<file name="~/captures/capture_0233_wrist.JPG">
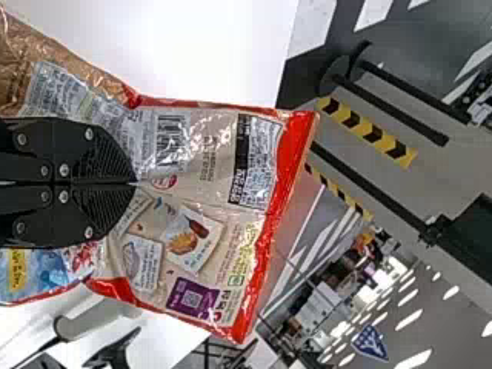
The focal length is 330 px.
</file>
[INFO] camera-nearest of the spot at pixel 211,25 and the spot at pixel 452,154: the spot at pixel 211,25
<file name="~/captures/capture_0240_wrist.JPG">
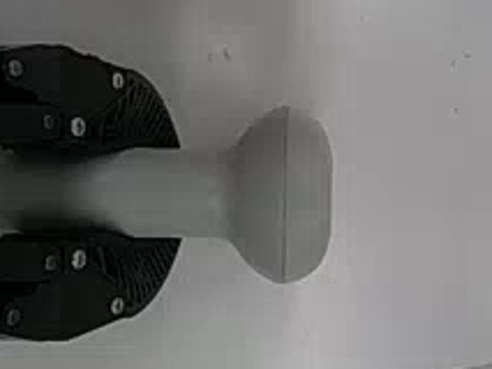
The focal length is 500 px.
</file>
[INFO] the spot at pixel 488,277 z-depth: 0.35m
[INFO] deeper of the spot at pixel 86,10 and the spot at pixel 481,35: the spot at pixel 481,35
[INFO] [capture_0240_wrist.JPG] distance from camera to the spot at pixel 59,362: 0.22m
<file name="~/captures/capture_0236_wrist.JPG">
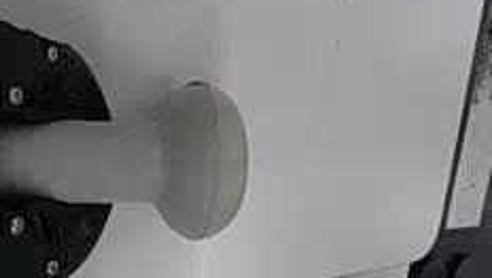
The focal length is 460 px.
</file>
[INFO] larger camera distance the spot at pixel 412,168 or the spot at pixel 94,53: the spot at pixel 412,168
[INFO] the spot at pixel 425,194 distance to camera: 0.46m
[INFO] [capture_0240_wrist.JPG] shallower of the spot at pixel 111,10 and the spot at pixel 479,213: the spot at pixel 111,10
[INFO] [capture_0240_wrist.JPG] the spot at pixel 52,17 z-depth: 0.21m
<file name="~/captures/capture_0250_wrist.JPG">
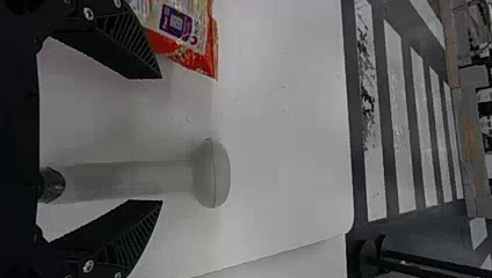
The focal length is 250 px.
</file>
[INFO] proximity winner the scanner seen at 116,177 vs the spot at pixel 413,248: the scanner seen at 116,177
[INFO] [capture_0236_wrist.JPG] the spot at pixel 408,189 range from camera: 0.43m
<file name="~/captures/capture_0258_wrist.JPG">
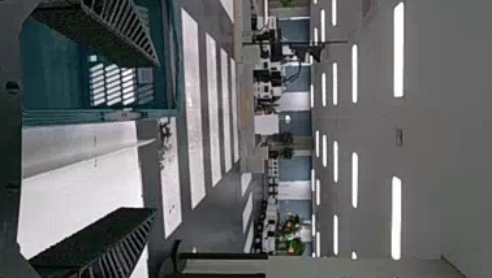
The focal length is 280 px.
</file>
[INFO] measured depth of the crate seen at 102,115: 0.27m
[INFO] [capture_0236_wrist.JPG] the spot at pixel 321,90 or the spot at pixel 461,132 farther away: the spot at pixel 461,132
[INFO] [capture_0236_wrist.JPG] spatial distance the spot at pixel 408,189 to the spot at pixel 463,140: 1.94m
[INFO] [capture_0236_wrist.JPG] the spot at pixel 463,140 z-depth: 2.16m
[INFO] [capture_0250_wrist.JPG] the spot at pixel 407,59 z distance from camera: 3.41m
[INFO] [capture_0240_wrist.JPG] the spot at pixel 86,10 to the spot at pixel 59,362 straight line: 0.14m
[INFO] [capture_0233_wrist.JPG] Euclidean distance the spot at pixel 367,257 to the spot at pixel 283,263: 6.03m
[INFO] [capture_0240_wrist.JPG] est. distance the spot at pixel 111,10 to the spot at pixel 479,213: 0.27m
